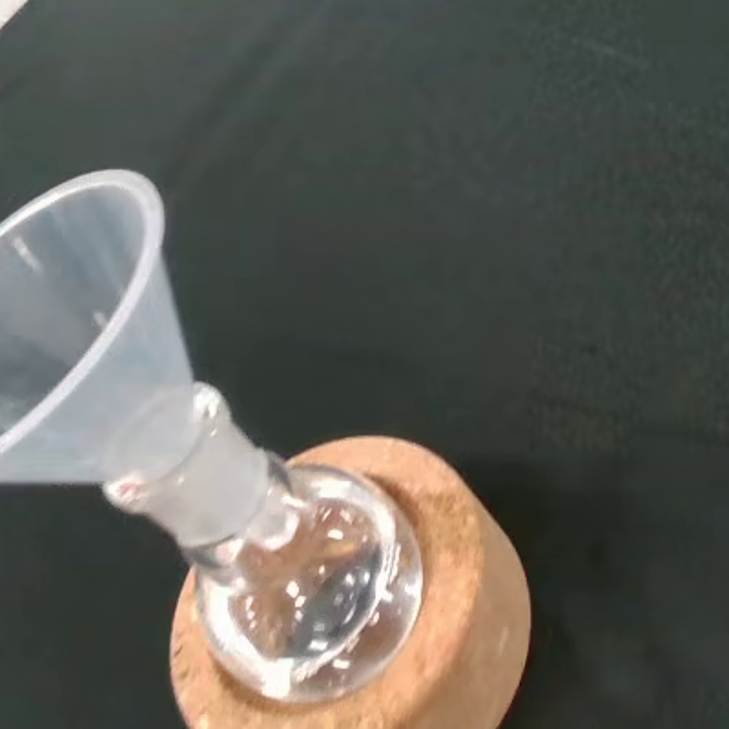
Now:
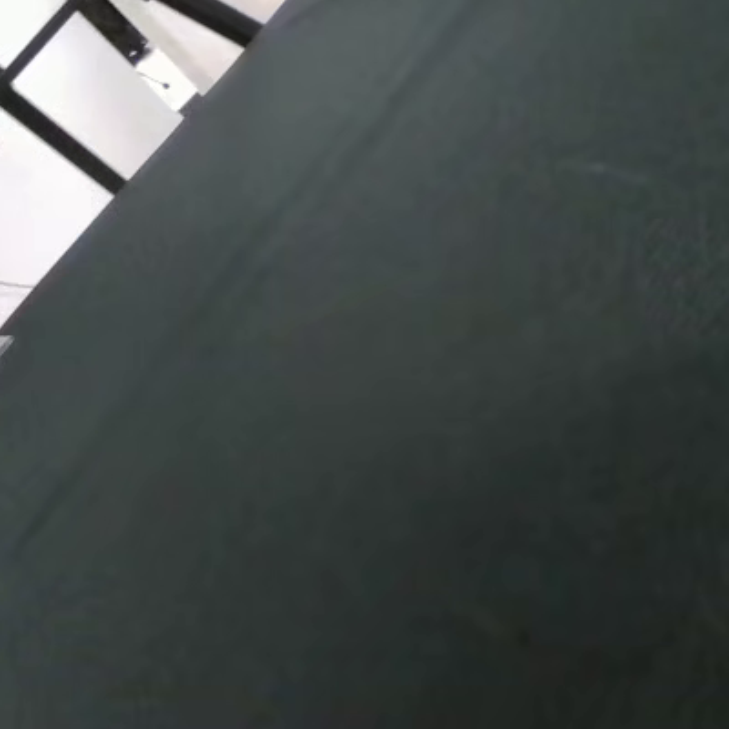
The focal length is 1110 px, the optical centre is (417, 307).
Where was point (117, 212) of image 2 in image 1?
out of view
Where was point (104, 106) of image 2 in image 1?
out of view
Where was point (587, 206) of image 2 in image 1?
[604, 77]
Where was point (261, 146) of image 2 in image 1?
out of view
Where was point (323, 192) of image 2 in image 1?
[338, 14]
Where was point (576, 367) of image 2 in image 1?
[608, 193]
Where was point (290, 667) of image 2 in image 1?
[404, 367]
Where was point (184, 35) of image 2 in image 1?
out of view
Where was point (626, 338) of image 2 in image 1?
[645, 178]
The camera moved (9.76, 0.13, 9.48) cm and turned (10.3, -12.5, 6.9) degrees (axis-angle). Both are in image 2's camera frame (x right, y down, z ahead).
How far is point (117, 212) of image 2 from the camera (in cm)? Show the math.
In image 1: out of view, so can't triangulate
Depth by eye ≈ 59.6 cm
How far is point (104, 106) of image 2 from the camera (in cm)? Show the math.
In image 1: out of view, so can't triangulate
Depth by eye ≈ 266.6 cm
